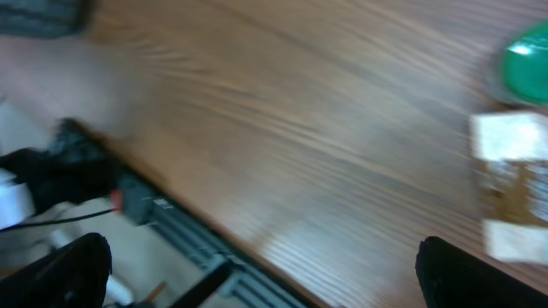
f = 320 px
Question: For alignment with the green lid @ <544, 55>, would you move the gripper left or right?
Answer: right

Question: How far forward must the end effector still travel before its fingertips draw even with the green lid @ <544, 55>?
Answer: 18.2cm

Question: In the camera on the hand, the green lid @ <544, 55> is how much up or down from the gripper center line?
Answer: up: 2.3cm

